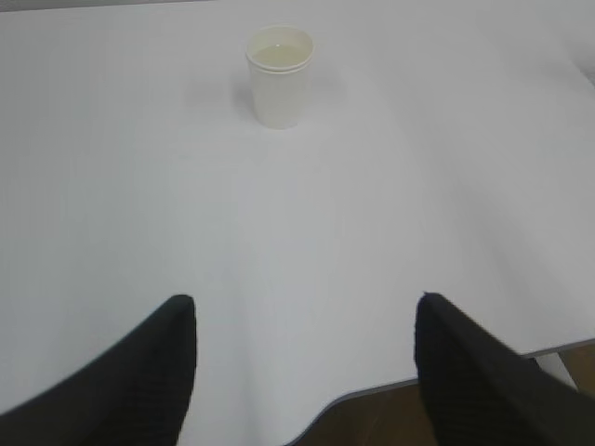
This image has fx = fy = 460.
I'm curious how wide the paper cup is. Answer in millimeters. That'd be about 56 millimetres.
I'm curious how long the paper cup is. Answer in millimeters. 105 millimetres or so.
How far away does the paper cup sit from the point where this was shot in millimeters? The camera is 439 millimetres from the paper cup.
